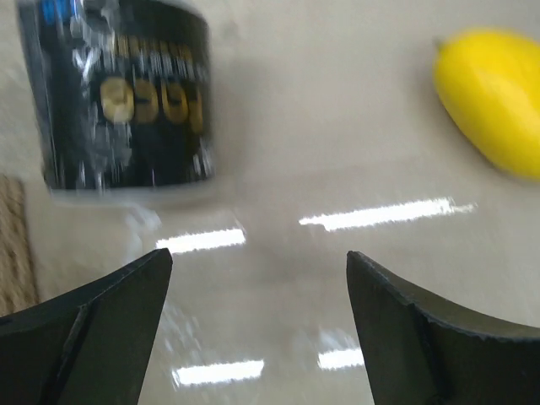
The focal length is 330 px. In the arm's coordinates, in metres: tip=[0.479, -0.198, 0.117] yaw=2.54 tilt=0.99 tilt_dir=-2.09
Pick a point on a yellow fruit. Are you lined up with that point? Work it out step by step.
Yellow fruit: pixel (486, 69)
Where the gripper would land if lowered straight down: (277, 256)
Offset right in the picture ≈ 0.128 m
Offset up in the picture ≈ 0.109 m
Picture right, in the arm's axes = (cos(yaw), sin(yaw)) = (cos(2.54), sin(2.54)) = (-0.824, 0.566)
Picture up, in the arm's axes = (-sin(yaw), cos(yaw)) = (-0.566, -0.824)
Move = offset right × picture right + offset up × picture up = 0.128 × (-0.824, 0.566) + 0.109 × (-0.566, -0.824) = (-0.167, -0.017) m
Goal = tip + move = (0.479, -0.198) + (-0.167, -0.017) = (0.312, -0.215) m
Length of the move = √((-0.167)² + (-0.017)²) = 0.168 m
Lined up (within 0.02 m)? 0.168 ≥ 0.02, so no
